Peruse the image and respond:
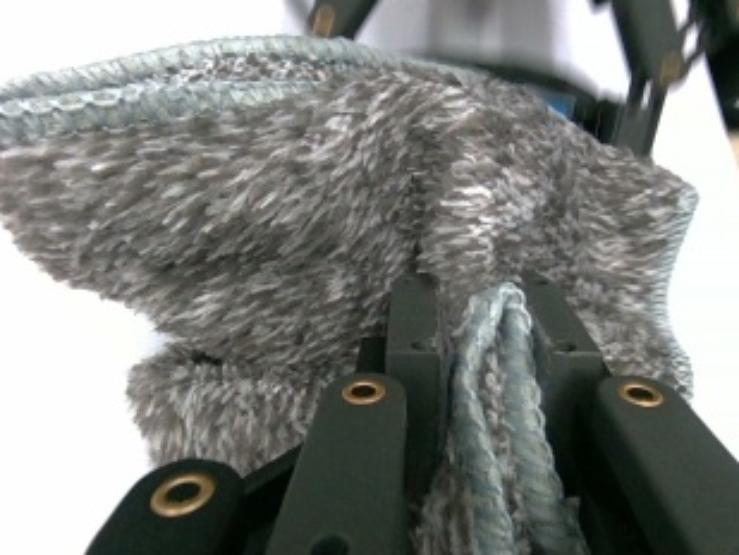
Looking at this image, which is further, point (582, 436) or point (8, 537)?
point (8, 537)

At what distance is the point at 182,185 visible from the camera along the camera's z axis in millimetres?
89

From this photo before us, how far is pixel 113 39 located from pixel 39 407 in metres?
0.13

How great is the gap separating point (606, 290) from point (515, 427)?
4.1 centimetres

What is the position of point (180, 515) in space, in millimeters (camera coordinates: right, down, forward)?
(-19, 25, 56)

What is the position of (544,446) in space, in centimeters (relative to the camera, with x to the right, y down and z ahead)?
(2.5, 2.4, 7.2)

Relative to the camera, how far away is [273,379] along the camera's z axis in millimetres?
102

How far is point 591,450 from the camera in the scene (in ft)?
0.23

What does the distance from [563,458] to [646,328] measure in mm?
36

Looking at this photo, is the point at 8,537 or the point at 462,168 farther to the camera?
the point at 8,537

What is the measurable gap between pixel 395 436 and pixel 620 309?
0.06 meters

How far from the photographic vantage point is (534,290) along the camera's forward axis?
0.284ft

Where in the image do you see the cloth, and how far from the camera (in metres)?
[278, 216], 0.092 metres

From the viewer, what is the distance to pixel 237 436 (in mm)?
97

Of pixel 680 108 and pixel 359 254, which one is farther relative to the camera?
pixel 680 108

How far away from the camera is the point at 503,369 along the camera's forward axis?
78 mm

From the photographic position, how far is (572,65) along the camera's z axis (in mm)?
184

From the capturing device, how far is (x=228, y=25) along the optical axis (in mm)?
195
